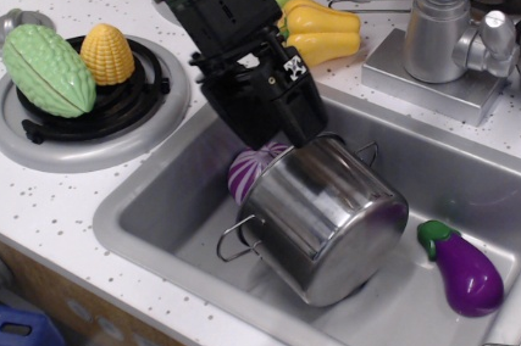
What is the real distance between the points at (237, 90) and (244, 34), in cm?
4.3
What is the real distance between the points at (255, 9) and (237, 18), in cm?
1.3
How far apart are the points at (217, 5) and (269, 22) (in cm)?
3.0
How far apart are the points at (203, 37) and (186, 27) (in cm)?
1.4
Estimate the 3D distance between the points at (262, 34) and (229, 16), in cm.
2.6
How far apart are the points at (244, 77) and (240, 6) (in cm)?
4.1
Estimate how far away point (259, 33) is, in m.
0.403
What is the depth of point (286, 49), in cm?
38.9
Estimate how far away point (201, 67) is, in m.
0.459
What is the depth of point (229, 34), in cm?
40.7
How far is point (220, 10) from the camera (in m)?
0.403
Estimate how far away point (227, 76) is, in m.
0.442
